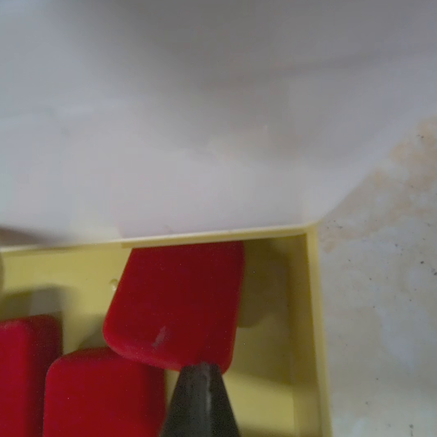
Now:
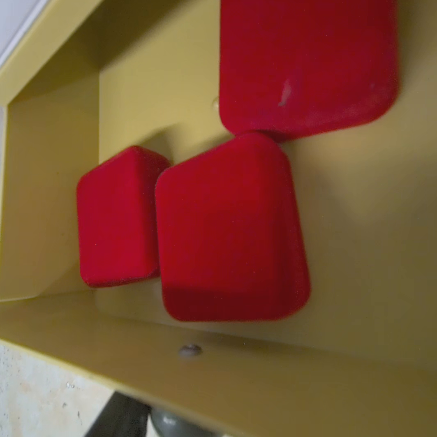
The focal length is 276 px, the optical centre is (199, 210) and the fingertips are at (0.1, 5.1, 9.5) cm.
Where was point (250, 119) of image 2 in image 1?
[131, 346]
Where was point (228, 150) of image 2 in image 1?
[111, 367]
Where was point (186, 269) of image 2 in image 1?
out of view
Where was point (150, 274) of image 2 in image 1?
out of view
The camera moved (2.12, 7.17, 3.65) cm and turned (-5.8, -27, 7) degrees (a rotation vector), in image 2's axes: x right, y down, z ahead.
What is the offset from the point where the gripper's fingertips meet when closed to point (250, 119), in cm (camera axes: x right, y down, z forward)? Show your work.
Same point in image 1: (131, 346)
Lens distortion: small, but non-square pixels can throw off triangulation
Estimated depth ≈ 8.6 cm
Right of the camera = (x - centre x) * depth / focal length = (250 - 199) * 8.6 / 276 = 1.6 cm
Down from the camera = (y - centre y) * depth / focal length = (119 - 210) * 8.6 / 276 = -2.8 cm
From the fingertips = (right, down, depth) - fingertips = (1.6, -2.8, 8.6) - (0.1, 5.1, 9.5) = (1.5, -7.9, -0.9) cm
Would the fingertips close on that exact spot? no
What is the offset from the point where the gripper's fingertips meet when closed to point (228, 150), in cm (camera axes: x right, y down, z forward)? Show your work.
Same point in image 1: (111, 367)
Lens distortion: small, but non-square pixels can throw off triangulation
Estimated depth ≈ 8.9 cm
Right of the camera = (x - centre x) * depth / focal length = (228 - 199) * 8.9 / 276 = 0.9 cm
Down from the camera = (y - centre y) * depth / focal length = (150 - 210) * 8.9 / 276 = -1.9 cm
From the fingertips = (right, down, depth) - fingertips = (0.9, -1.9, 8.9) - (0.1, 5.1, 9.5) = (0.8, -7.0, -0.6) cm
Would the fingertips close on that exact spot? no
